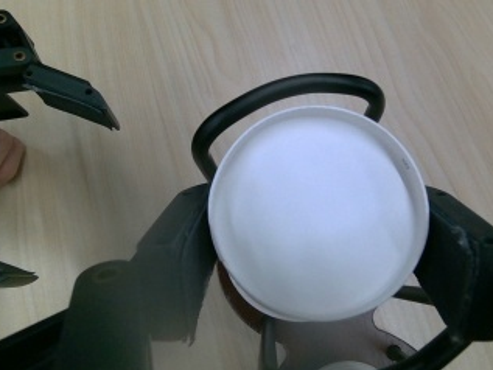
<question>Let's figure out how wide the top cup is.</question>
<answer>Best guess: 5.2 cm.</answer>
<question>camera to the top cup distance pls</question>
<answer>It's about 8.0 cm away.</answer>
